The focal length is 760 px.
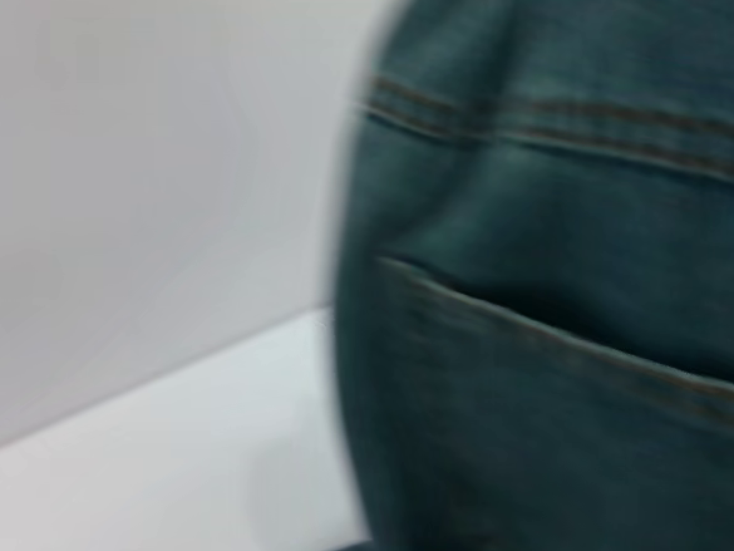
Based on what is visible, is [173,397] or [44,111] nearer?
[44,111]

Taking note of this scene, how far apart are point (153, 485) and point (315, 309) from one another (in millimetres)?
152

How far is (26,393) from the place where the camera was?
34.3cm

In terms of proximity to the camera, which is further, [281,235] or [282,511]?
[281,235]

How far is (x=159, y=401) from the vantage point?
378 mm

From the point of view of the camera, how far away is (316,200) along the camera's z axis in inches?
16.29

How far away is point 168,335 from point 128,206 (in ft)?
0.247

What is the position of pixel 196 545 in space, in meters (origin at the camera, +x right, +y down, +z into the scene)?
(-0.067, 0.105, 0.299)

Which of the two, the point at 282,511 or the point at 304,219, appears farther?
the point at 304,219

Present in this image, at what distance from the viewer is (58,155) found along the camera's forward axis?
1.011 feet

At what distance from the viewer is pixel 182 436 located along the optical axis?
356 mm

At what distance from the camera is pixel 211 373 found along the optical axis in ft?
1.309

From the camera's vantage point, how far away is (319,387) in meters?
0.392

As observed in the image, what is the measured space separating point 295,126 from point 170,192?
73 millimetres

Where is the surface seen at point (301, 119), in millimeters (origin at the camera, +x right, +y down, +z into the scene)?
(-33, -78, 383)

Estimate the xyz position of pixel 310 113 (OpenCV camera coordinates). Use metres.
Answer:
(-0.028, -0.082, 0.386)

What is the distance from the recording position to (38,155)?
30.3cm

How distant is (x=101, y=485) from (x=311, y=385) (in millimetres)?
112

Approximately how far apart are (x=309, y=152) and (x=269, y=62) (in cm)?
5.6

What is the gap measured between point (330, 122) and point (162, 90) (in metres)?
0.099

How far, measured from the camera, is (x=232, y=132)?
358mm
